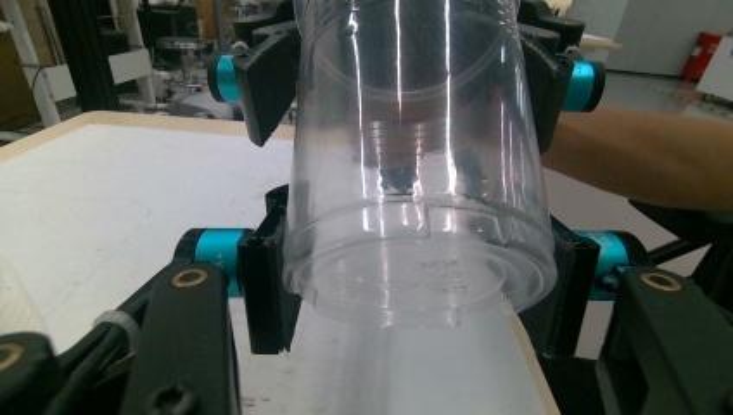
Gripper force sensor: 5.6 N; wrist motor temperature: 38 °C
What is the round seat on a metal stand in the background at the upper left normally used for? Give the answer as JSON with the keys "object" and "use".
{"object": "stool", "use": "sitting on"}

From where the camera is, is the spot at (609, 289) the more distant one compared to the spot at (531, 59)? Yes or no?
no

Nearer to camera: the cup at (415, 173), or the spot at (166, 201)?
the cup at (415, 173)

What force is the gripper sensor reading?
5.6 N

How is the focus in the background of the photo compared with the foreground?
Softer and blurrier

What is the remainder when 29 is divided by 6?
The remainder is 5.

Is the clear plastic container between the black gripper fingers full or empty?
The clear plastic container looks empty.

